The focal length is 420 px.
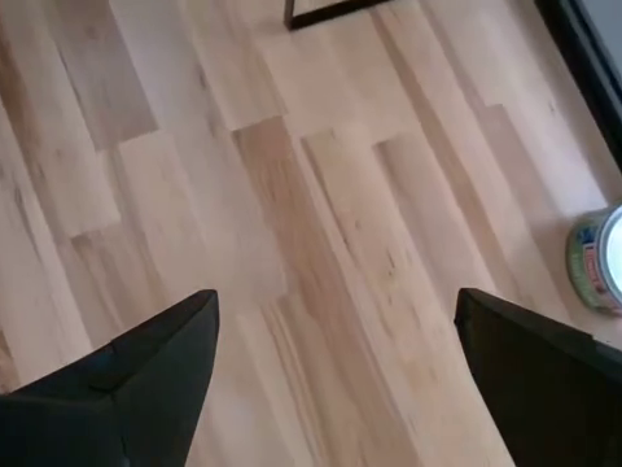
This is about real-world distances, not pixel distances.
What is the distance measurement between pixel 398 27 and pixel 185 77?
0.167 metres

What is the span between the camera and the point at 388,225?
0.982ft

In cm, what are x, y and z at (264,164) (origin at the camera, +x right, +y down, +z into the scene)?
(-3.2, -4.8, 29.2)

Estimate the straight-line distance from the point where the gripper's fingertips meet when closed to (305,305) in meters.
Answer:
0.175

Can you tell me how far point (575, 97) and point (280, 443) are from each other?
345mm

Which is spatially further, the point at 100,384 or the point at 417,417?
the point at 417,417

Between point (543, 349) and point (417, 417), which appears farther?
point (417, 417)

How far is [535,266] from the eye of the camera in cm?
31.2

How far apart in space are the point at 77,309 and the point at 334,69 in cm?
24.1

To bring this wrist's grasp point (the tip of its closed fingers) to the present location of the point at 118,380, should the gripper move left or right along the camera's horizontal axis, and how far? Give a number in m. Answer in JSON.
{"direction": "left", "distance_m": 0.037}

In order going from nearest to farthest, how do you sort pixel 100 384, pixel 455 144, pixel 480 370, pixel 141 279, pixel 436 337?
pixel 100 384, pixel 480 370, pixel 141 279, pixel 436 337, pixel 455 144

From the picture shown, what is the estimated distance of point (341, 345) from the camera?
0.921ft

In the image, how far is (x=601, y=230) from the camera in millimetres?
292

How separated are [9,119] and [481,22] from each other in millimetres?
355

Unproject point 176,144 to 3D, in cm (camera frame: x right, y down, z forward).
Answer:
(-9.2, -6.1, 28.4)

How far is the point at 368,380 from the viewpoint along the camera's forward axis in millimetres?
280

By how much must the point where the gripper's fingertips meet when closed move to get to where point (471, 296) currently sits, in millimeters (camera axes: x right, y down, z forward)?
(29, -4, -9)

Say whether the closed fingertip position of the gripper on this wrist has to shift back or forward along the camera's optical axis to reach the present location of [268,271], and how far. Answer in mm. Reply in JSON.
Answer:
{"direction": "forward", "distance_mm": 172}

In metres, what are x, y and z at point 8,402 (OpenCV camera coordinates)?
(-0.030, 0.017, 0.040)

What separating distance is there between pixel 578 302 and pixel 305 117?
0.800 feet

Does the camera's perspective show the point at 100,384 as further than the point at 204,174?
No

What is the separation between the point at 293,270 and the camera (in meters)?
0.284

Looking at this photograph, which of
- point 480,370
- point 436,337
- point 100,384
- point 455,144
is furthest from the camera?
point 455,144

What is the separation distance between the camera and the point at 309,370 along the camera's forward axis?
27.5 cm

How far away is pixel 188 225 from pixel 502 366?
8.98 inches

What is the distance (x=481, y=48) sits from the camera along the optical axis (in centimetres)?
33.4

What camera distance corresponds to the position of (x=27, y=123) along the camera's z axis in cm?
27.1
